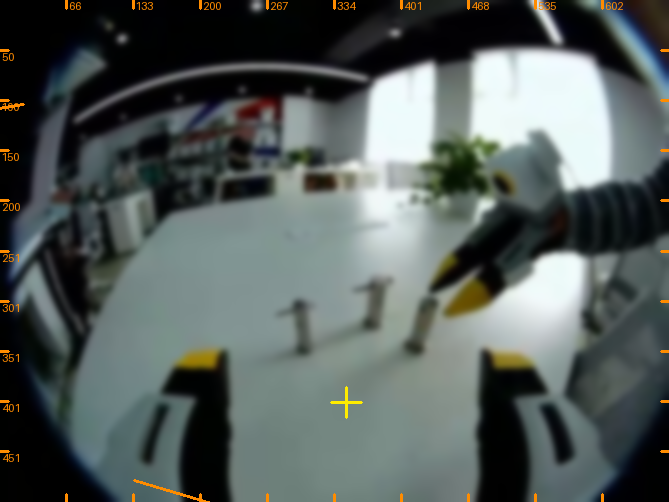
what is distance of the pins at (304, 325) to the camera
20 centimetres
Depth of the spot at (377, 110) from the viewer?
378 centimetres
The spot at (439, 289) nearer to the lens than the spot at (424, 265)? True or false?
true
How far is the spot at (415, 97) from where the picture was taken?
291 centimetres
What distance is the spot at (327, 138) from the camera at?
528 centimetres
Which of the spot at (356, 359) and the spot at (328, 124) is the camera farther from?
the spot at (328, 124)
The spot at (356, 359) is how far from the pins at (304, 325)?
7 centimetres
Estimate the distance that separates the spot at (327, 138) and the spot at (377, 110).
190 centimetres
